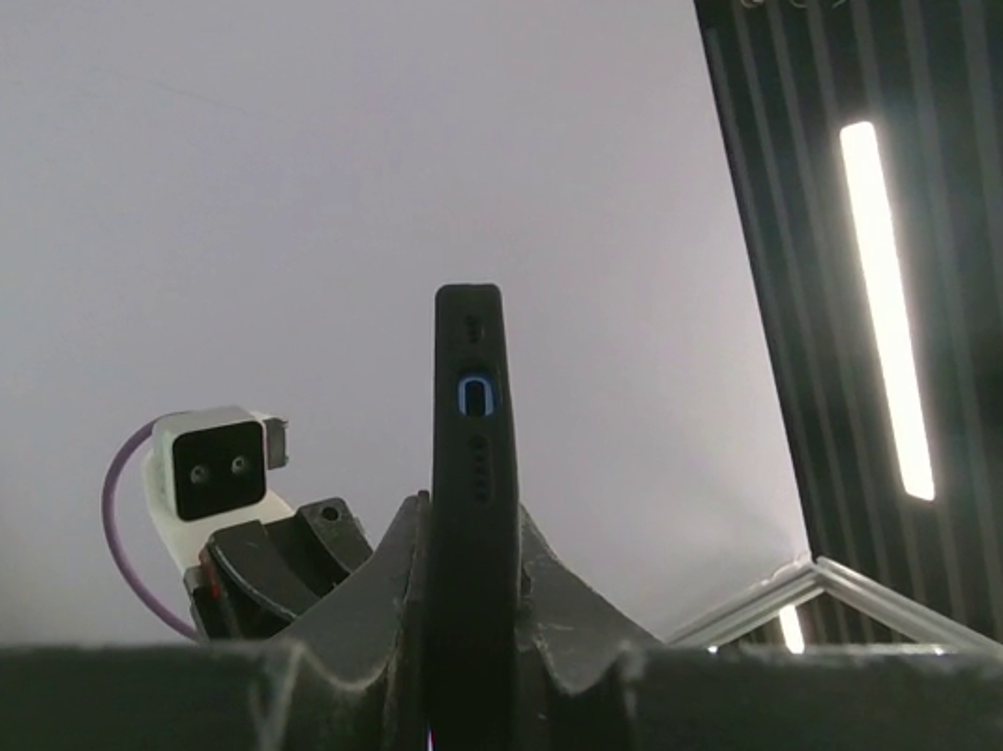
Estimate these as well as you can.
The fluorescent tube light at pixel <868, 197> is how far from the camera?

Around 205.7 cm.

